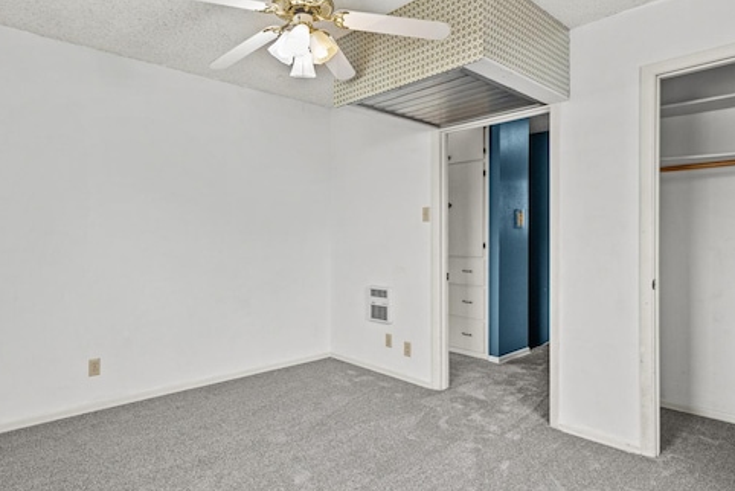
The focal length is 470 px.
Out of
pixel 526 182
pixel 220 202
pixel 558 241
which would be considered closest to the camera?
pixel 558 241

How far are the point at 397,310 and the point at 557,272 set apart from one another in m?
1.39

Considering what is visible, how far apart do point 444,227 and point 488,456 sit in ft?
5.34

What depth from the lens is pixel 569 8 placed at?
8.36ft

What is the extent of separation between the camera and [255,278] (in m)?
3.87

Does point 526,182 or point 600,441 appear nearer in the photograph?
point 600,441

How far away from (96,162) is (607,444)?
3.47 meters

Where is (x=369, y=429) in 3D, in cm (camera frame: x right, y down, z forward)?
(0, 107, 279)

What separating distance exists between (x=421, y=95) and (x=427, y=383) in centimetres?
210

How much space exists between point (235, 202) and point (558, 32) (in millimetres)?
2494

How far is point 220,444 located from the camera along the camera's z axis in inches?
99.3

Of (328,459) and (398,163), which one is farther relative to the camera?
(398,163)

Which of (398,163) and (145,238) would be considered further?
(398,163)

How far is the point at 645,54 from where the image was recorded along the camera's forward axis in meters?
2.56

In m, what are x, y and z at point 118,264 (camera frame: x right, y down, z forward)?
(-1.69, 0.13, 3.06)

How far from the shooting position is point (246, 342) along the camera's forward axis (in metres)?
3.80

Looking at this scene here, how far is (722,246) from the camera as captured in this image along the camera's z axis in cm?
311

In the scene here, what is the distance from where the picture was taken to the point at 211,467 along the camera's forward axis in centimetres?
227

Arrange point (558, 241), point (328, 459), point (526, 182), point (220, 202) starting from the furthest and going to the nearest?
point (526, 182)
point (220, 202)
point (558, 241)
point (328, 459)

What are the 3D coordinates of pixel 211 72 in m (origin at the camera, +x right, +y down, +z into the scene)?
(-1.17, -1.29, 3.40)

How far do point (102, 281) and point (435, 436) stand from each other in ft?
7.56

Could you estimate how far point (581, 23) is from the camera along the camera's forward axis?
2.72m

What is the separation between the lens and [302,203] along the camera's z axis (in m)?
4.23
